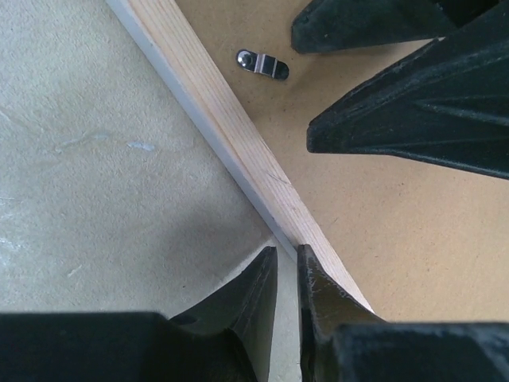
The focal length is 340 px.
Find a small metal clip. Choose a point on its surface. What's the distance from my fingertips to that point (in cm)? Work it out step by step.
Where the fingertips would meet: at (287, 252), depth ≈ 14.8 cm
Small metal clip: at (262, 64), depth ≈ 13.6 cm
Ahead = object depth − fingertip depth = 13.6 − 14.8 = -1.2 cm
Right of the fingertips ≈ -1.0 cm
Down from the fingertips ≈ -7.7 cm
Total distance = √(ahead² + right² + down²) = √((-1.2)² + (-1.0)² + (-7.7)²) = 7.9 cm
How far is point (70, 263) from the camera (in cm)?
12.5
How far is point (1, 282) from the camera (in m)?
0.12
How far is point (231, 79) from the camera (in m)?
0.13
